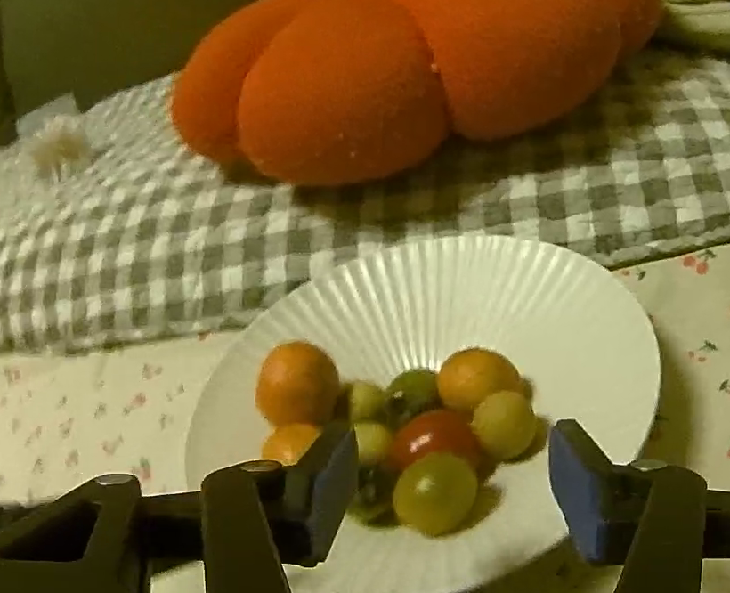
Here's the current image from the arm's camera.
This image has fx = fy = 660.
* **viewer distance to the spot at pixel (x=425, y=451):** 254 millimeters
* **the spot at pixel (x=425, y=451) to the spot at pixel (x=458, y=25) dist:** 227 millimeters
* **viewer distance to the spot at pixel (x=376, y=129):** 354 millimeters
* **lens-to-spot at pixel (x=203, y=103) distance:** 414 millimeters
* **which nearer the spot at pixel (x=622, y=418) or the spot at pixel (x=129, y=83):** The spot at pixel (x=622, y=418)
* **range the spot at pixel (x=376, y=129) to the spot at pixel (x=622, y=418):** 204 millimeters
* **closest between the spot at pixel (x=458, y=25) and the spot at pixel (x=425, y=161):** The spot at pixel (x=458, y=25)
